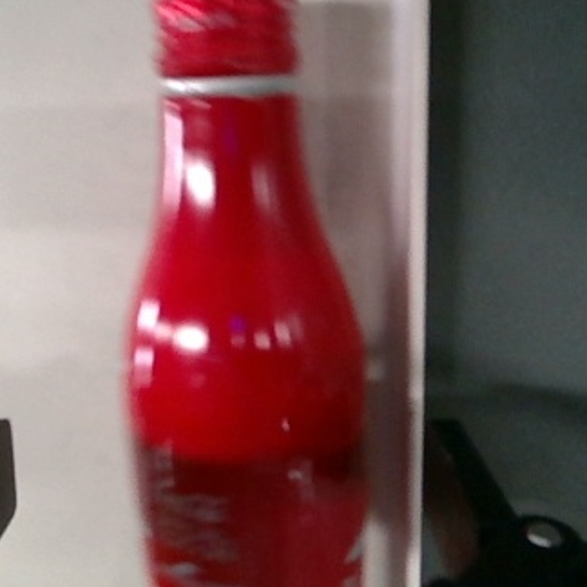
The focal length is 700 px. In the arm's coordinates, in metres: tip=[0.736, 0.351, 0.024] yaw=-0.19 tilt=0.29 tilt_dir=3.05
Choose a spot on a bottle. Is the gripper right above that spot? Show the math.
Bottle: pixel (247, 356)
Spot straight below the gripper: (210, 432)
Gap right in the image ≈ 0.012 m
Gap up in the image ≈ 0.023 m
Image right, in the arm's axes = (cos(yaw), sin(yaw)) = (cos(-0.19), sin(-0.19)) = (0.982, -0.189)
Image up, in the arm's axes = (-sin(yaw), cos(yaw)) = (0.189, 0.982)
Move = gap right × image right + gap up × image up = 0.012 × (0.982, -0.189) + 0.023 × (0.189, 0.982) = (0.016, 0.020) m
Goal = tip + move = (0.736, 0.351) + (0.016, 0.020) = (0.752, 0.371) m
Length of the move = √(0.016² + 0.020²) = 0.026 m
Lined up (within 0.02 m)? 0.026 ≥ 0.02, so no
